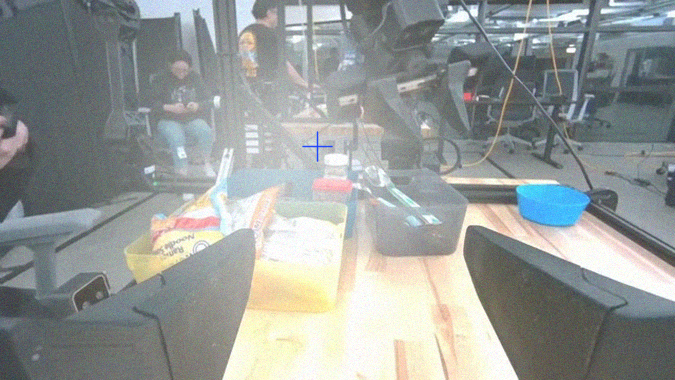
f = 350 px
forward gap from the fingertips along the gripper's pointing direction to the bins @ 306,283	21 cm
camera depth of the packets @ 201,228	38 cm
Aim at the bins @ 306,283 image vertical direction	down
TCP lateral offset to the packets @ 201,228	left 16 cm
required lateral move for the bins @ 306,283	left
